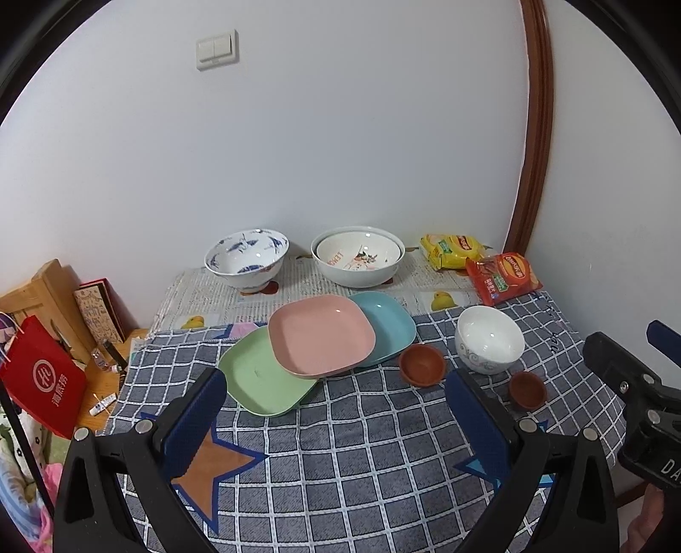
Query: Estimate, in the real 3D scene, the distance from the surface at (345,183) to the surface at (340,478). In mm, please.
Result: That's roughly 560 mm.
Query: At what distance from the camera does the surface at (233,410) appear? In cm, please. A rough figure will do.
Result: It's 32 cm away.
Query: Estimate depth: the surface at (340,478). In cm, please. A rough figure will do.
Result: Around 25 cm.
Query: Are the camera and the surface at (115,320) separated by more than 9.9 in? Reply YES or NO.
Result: YES
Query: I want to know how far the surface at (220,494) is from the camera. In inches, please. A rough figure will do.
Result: It's 9 in away.
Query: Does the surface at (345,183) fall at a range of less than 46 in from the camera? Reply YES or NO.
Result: YES
